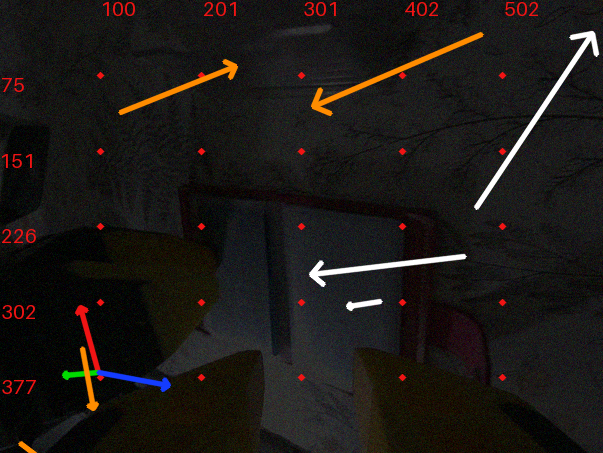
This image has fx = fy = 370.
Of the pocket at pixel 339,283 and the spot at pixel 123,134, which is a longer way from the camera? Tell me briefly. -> The spot at pixel 123,134 is farther.
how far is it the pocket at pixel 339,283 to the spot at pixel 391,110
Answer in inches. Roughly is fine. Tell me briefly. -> 3 in
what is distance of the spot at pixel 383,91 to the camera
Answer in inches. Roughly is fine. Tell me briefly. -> It's about 6 in away.
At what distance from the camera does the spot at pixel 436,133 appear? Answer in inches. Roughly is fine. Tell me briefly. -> I'd say 6 in.
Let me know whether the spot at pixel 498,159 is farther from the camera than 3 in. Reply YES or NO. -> YES
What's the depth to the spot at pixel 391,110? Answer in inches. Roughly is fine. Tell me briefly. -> The depth is 6 in.
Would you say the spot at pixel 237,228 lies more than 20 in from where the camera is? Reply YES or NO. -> NO
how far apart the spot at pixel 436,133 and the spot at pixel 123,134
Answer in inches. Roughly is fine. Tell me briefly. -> Close to 8 in.
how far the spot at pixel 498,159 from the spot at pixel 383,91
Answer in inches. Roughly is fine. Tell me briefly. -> Around 2 in.
